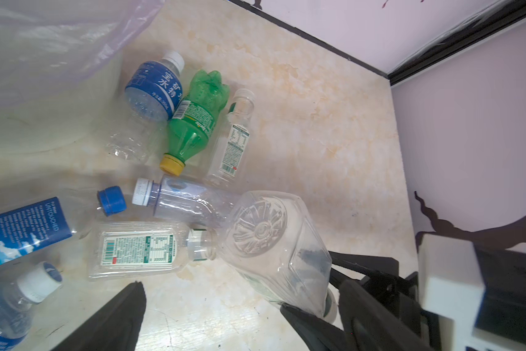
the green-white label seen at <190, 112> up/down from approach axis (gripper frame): up 1.3in
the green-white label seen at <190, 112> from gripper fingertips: 9.5in
